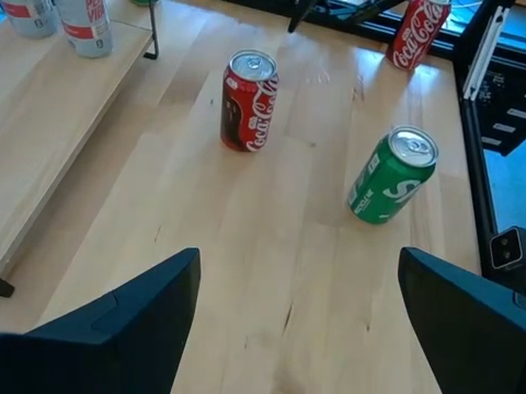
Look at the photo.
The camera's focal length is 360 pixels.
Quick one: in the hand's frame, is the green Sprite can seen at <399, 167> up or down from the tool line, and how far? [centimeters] 3.6 cm down.
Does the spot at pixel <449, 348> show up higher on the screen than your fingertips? No.
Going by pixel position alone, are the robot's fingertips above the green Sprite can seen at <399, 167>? No.
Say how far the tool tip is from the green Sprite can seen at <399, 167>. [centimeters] About 28.7 cm.
